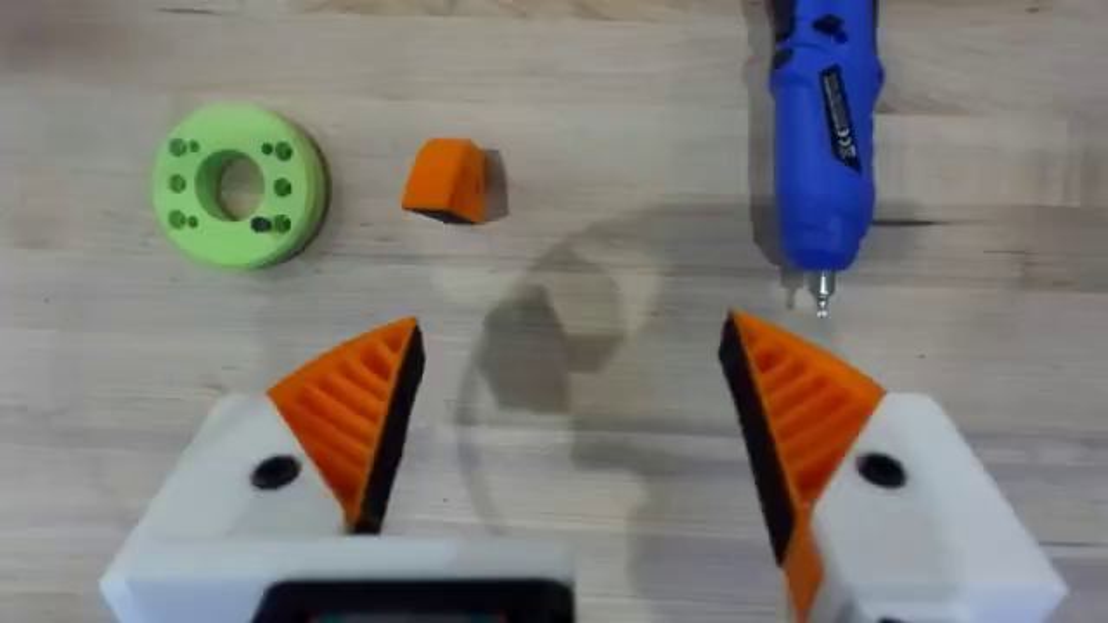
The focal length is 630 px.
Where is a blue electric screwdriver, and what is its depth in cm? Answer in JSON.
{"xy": [828, 75], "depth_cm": 30.1}
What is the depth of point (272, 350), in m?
0.36
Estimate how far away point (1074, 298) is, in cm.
34.2
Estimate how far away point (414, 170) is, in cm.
27.6
